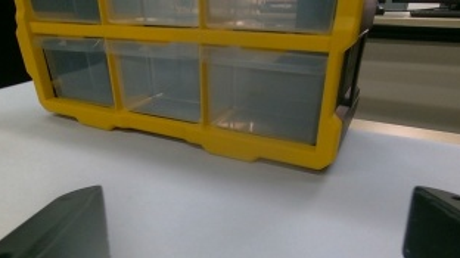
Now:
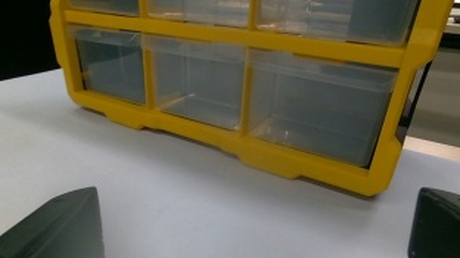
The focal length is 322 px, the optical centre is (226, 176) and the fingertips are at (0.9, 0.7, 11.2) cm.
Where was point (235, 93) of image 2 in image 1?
[195, 88]
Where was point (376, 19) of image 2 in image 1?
[312, 14]
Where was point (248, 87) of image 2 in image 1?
[206, 82]
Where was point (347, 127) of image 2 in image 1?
[295, 110]
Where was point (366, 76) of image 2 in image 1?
[304, 62]
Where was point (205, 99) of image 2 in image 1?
[172, 98]
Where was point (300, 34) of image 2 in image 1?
[245, 29]
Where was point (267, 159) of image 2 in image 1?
[228, 146]
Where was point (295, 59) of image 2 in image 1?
[243, 52]
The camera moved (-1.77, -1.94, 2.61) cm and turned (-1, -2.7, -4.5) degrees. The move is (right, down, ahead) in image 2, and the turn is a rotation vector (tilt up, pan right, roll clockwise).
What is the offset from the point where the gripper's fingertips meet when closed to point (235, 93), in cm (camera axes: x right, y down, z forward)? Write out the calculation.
Match in image 1: (195, 88)
Lens distortion: small
Without the rotation = (195, 88) rotated by (1, 2.7, 4.5) degrees = (217, 81)
Parallax in x = 217 - 235 = -18 px
Pixels from centre = 217 - 226 = -9 px
Depth = (focal length * move right - pixels from centre * move ahead) / parallax = (322 * (-1.77) - (-9) * 2.61) / (-18) = (-569.94 - (-23.49)) / (-18) = -546.45 / (-18) = 30.4 cm
Right of the camera = (x - centre x) * depth / focal length = (235 - 226) * 30.4 / 322 = 0.8 cm
Down from the camera = (y - centre y) * depth / focal length = (93 - 176) * 30.4 / 322 = -7.8 cm
Offset = (right, down, depth) - fingertips = (0.8, -7.8, 30.4) - (0.9, 0.7, 11.2) = (-0.1, -8.5, 19.2) cm
Between the fingers? no
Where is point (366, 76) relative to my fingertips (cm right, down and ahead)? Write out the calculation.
Match in image 1: (304, 62)
Lens distortion: small
Without the rotation = (304, 62) rotated by (1, 2.7, 4.5) degrees = (330, 61)
Parallax in x = 330 - 366 = -36 px
Pixels from centre = 330 - 226 = 104 px
Depth = (focal length * move right - pixels from centre * move ahead) / parallax = (322 * (-1.77) - 104 * 2.61) / (-36) = (-569.94 - 271.44) / (-36) = -841.38 / (-36) = 23.4 cm
Right of the camera = (x - centre x) * depth / focal length = (366 - 226) * 23.4 / 322 = 10.2 cm
Down from the camera = (y - centre y) * depth / focal length = (76 - 176) * 23.4 / 322 = -7.3 cm
Offset = (right, down, depth) - fingertips = (10.2, -7.3, 23.4) - (0.9, 0.7, 11.2) = (9.3, -8.0, 12.2) cm
Between the fingers? no
